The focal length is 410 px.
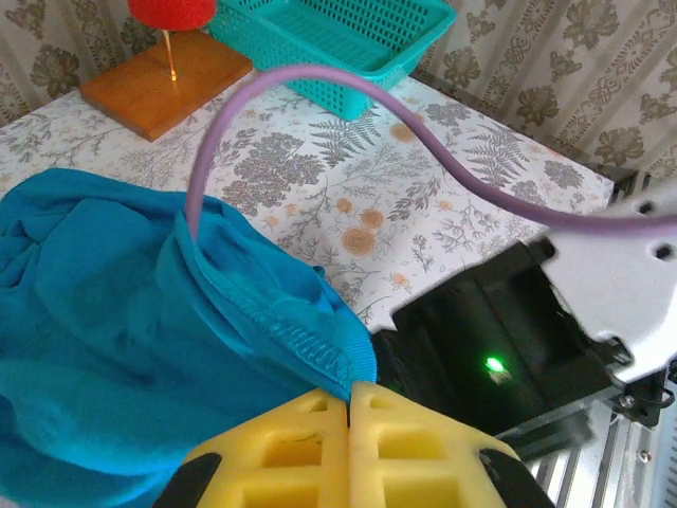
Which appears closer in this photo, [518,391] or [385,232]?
[518,391]

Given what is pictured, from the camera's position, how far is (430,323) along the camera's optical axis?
0.20 metres

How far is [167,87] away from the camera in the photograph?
56.5 cm

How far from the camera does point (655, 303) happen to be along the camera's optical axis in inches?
5.64

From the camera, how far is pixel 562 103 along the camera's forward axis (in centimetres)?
64.2

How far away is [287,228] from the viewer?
19.24 inches

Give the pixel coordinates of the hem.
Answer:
[307, 339]

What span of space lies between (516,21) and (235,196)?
0.48m

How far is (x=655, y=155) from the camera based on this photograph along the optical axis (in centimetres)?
61.8

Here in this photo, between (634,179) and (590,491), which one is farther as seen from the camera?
(634,179)

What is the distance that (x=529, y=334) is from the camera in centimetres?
16.6

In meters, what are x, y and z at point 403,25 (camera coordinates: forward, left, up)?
(0.671, -0.101, 0.375)

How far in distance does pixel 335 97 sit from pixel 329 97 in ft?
0.04

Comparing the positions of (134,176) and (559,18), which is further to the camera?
(559,18)

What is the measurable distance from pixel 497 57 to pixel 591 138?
19.8 cm

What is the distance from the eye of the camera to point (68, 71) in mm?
556

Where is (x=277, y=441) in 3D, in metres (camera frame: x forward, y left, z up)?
(0.072, 0.011, -0.033)

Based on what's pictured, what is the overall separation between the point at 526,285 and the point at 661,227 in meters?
0.05
